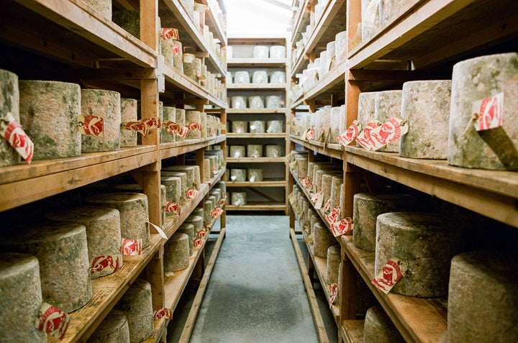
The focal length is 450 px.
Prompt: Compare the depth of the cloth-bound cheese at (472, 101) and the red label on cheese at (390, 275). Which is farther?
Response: red label on cheese

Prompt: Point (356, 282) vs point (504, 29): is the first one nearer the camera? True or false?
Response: False

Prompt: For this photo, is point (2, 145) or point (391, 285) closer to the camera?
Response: point (2, 145)

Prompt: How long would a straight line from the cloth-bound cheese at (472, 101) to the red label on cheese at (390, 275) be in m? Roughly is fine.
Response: 0.7

